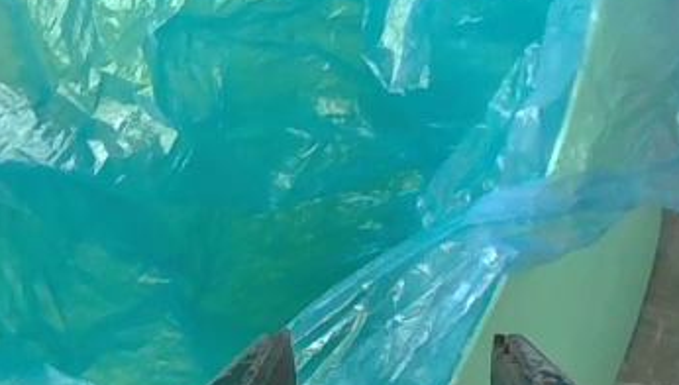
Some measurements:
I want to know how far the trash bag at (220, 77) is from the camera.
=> The trash bag at (220, 77) appears at a camera distance of 0.284m.
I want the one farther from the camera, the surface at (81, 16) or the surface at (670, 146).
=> Ranking the surface at (81, 16) and the surface at (670, 146) by depth, the farther comes out as the surface at (81, 16).
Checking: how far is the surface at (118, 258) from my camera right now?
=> Relative to the camera, the surface at (118, 258) sits at a depth of 0.303m.
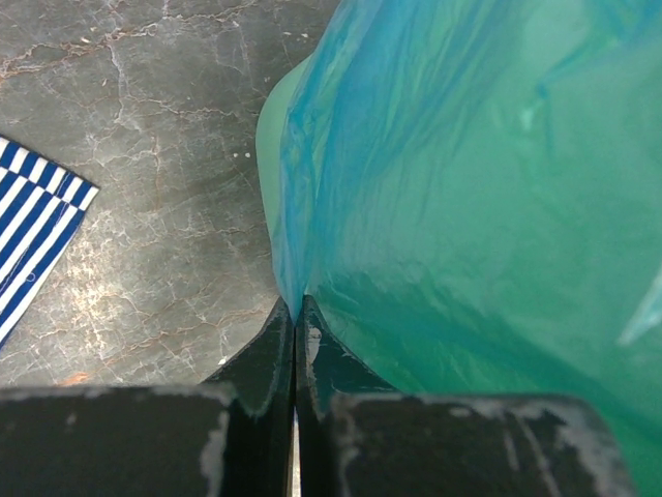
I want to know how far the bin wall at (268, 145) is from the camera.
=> The bin wall at (268, 145) appears at a camera distance of 0.266m.
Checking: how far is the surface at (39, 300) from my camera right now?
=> Relative to the camera, the surface at (39, 300) sits at a depth of 0.240m.
